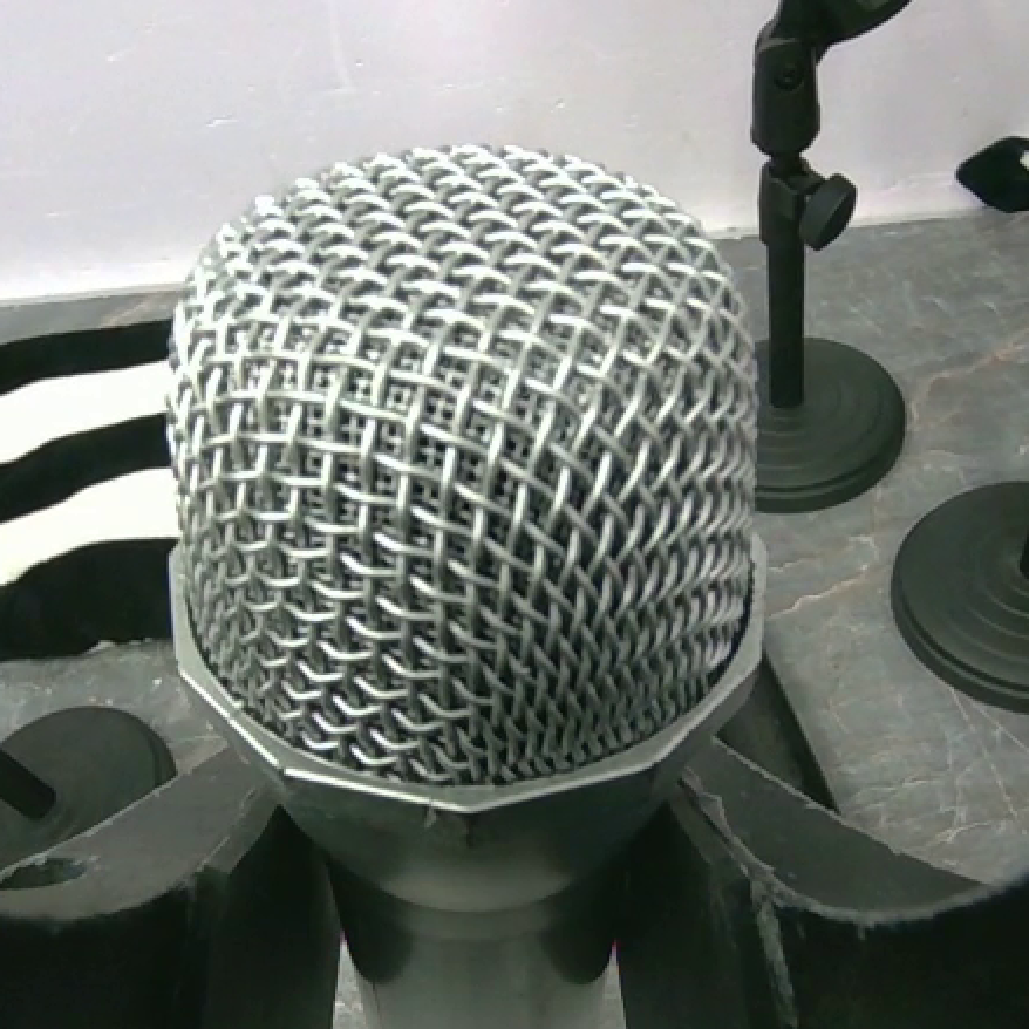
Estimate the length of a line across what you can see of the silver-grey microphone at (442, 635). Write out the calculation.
Actual size ≈ 4.8 cm
Endpoints: (175, 639), (763, 632)
Size in the image = sqrt((763 - 175)^2 + (639 - 632)^2) = 588 px
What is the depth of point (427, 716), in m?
0.074
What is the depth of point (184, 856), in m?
0.078
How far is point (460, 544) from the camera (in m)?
0.069
